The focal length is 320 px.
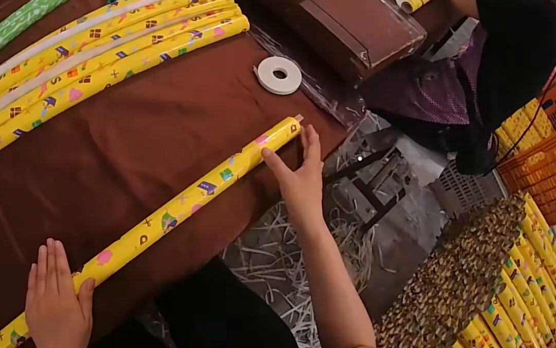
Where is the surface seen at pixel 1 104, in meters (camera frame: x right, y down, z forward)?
(-0.422, -0.121, 0.344)

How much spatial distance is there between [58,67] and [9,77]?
90 millimetres

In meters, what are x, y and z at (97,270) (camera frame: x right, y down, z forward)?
(-0.210, 0.113, 0.316)

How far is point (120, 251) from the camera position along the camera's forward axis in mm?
335

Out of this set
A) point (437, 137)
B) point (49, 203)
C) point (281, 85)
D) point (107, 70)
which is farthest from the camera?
point (437, 137)

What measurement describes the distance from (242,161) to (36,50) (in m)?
0.401

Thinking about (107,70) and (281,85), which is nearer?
(107,70)

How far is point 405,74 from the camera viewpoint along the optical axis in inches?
34.34

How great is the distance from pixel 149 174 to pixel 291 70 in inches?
11.52

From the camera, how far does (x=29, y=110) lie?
0.355 meters

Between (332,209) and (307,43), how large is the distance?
0.875 m

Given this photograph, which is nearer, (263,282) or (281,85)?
(281,85)

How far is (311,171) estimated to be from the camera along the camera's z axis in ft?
1.389

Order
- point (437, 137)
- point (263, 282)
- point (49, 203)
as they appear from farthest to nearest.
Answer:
point (263, 282)
point (437, 137)
point (49, 203)

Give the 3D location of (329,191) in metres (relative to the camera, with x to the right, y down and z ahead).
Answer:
(0.225, 0.073, 1.361)

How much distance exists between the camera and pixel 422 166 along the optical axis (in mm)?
911

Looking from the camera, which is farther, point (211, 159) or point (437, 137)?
point (437, 137)

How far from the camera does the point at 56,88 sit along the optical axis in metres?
0.382

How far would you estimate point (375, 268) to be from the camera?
1.589m

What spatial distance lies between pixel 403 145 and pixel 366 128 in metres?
0.622

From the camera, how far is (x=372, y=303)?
1652mm

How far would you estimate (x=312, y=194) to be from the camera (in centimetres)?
41.1

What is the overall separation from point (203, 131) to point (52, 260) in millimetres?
277
